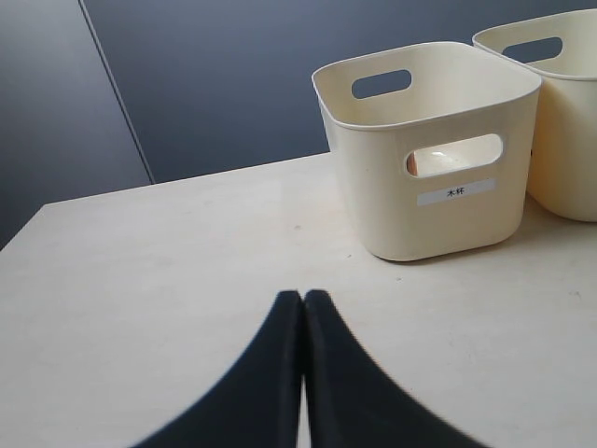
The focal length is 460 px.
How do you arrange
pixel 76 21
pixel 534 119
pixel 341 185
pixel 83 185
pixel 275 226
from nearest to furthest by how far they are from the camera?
pixel 534 119 < pixel 341 185 < pixel 275 226 < pixel 76 21 < pixel 83 185

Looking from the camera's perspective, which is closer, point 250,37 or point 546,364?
point 546,364

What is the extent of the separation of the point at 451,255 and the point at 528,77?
7.08 inches

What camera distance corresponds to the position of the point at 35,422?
1.213 feet

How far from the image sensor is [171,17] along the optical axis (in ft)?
3.209

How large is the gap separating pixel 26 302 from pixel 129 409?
0.777ft

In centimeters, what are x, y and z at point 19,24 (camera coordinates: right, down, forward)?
(-57.4, -36.9, 95.8)

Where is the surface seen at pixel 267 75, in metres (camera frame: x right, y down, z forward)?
(-0.066, -0.286, 1.028)

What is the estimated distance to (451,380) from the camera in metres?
0.331

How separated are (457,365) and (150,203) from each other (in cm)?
49.5

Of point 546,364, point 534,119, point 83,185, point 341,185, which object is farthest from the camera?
point 83,185

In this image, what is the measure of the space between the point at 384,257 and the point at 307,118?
0.663 m

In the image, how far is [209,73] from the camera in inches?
40.44

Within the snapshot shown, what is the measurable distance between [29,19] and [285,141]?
23.29 inches

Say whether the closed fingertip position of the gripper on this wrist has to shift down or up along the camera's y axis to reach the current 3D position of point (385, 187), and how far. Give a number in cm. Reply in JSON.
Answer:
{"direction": "up", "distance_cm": 4.6}

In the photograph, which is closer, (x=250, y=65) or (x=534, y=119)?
(x=534, y=119)

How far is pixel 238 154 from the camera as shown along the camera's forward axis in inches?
43.63

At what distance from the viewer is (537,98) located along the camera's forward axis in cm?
40.2

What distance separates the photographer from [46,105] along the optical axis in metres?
1.027

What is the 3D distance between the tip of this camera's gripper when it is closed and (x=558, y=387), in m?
0.272

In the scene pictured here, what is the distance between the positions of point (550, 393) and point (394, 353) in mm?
107

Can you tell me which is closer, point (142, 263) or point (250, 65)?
point (142, 263)

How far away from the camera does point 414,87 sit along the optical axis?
24.49 inches

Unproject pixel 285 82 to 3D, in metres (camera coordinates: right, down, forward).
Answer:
(-0.024, -0.271, 1.033)

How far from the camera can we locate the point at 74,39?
98.9cm

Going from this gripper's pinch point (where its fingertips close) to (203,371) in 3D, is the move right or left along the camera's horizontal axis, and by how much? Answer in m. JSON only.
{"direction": "left", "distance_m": 0.078}

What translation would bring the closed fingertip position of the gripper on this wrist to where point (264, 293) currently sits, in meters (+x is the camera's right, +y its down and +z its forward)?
(-0.034, 0.058, 0.335)
